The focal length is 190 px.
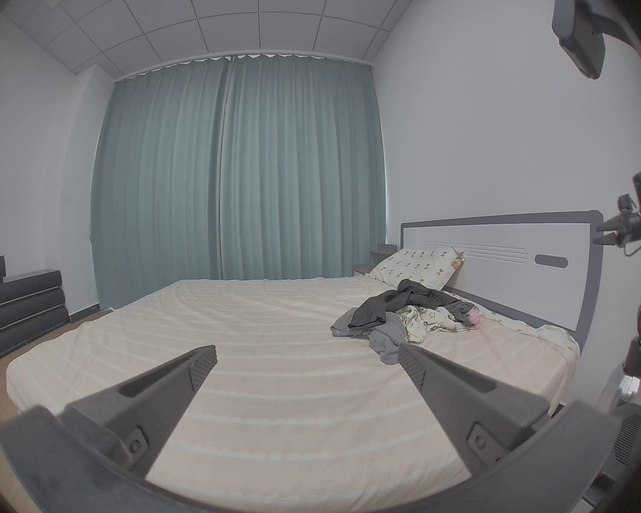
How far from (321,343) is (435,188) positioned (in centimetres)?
128.7

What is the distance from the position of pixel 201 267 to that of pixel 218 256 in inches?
8.12

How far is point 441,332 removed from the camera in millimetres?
643

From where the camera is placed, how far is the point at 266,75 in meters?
1.572

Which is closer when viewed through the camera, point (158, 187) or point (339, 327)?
point (339, 327)

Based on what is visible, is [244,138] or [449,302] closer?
[449,302]

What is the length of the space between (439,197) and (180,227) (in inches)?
86.70

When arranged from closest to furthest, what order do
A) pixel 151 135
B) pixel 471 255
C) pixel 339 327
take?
pixel 339 327 < pixel 471 255 < pixel 151 135

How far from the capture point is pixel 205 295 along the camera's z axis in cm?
108.6

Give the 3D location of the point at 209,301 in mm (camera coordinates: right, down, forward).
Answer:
(-634, 260, 996)

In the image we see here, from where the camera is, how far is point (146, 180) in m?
1.424

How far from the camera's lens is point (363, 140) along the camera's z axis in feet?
6.202

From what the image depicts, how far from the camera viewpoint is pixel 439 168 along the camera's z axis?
1170 millimetres

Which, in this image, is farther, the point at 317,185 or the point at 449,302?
the point at 317,185

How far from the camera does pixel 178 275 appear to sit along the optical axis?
160.7cm

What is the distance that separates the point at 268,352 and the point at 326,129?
2.045 meters

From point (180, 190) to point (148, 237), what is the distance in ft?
1.891

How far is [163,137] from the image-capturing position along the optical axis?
140.8 centimetres

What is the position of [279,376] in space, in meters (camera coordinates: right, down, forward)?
(-0.103, 0.313, 0.450)

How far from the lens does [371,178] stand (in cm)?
196.3

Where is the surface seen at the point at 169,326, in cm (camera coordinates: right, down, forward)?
(-62.6, 30.1, 64.6)

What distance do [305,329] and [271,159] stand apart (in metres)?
1.615

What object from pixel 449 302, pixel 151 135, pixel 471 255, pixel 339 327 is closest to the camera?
pixel 339 327
